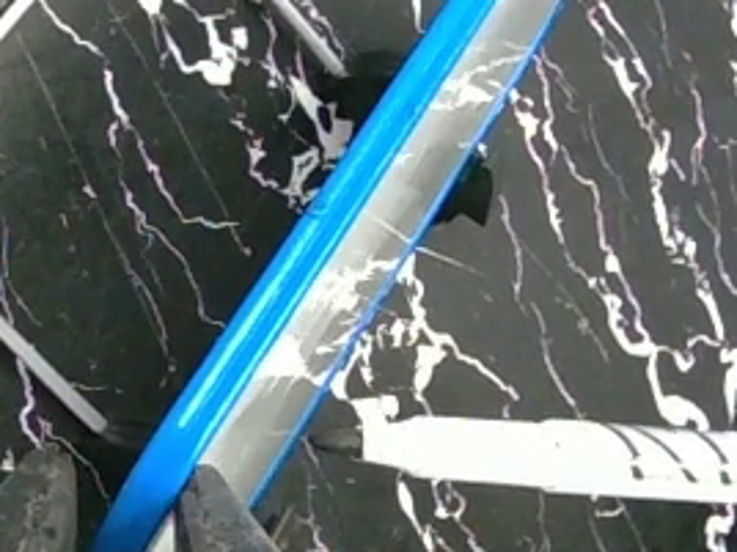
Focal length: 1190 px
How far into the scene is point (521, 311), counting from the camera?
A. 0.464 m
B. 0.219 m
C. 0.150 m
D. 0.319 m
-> A. 0.464 m
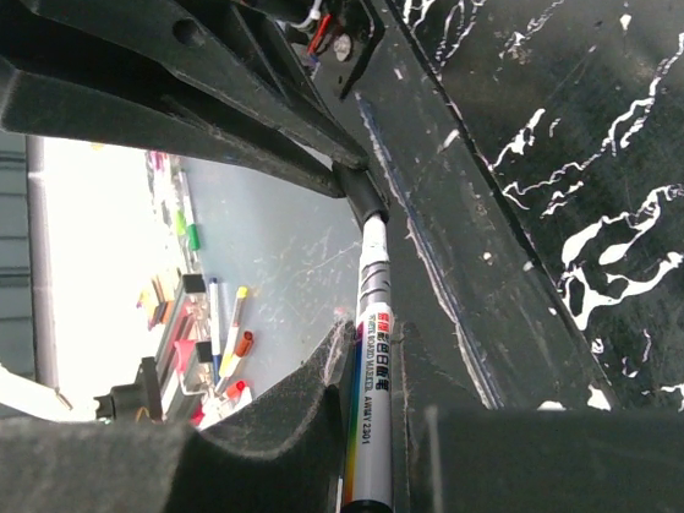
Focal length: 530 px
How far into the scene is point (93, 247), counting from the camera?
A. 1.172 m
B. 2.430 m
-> B. 2.430 m
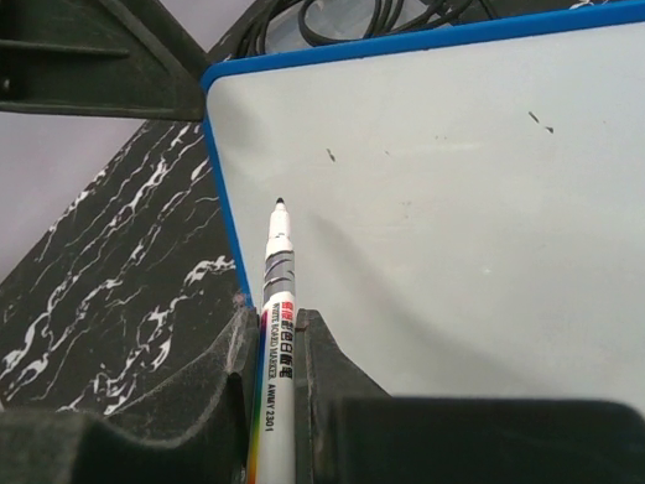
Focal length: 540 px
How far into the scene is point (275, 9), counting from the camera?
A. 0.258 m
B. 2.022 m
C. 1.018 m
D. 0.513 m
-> D. 0.513 m
